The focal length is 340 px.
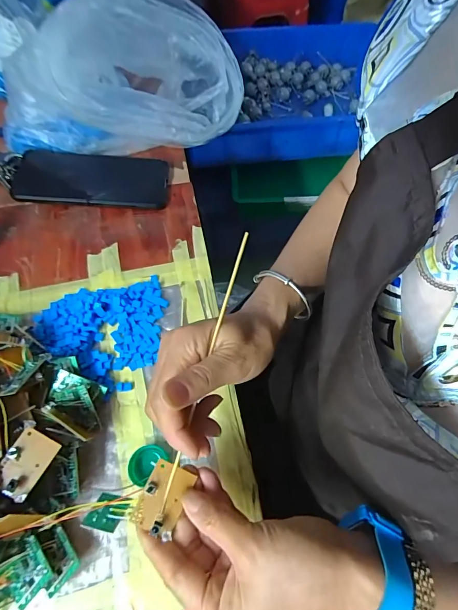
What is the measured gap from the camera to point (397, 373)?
0.20m

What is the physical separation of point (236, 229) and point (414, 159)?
896 millimetres

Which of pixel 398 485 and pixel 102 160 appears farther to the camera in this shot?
pixel 102 160

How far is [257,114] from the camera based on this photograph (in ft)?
3.30

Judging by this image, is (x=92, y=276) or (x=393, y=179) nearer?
(x=393, y=179)

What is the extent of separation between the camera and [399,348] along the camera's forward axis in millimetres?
195

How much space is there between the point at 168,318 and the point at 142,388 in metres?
0.07

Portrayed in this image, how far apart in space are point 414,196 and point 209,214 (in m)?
0.84

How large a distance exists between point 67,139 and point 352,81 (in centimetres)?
103.5

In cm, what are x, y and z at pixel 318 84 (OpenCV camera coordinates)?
(28.9, -69.8, 106.8)

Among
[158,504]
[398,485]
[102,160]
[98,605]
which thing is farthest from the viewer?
[102,160]

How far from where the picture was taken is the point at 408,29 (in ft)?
0.61

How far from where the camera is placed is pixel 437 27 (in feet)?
0.58

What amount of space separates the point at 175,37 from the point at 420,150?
420mm

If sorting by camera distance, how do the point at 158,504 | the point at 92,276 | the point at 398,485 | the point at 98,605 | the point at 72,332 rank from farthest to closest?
the point at 92,276 > the point at 72,332 > the point at 98,605 > the point at 158,504 > the point at 398,485

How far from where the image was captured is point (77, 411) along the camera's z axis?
12.44 inches

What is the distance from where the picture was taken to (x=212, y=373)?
0.691 ft

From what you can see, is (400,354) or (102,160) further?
(102,160)

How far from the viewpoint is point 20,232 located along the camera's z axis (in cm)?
43.3

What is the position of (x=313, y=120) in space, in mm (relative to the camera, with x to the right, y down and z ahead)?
(214, -459, 840)

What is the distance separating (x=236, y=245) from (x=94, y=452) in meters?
0.86

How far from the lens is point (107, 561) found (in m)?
0.28

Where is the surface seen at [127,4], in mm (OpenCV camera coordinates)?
(-114, -343, 405)
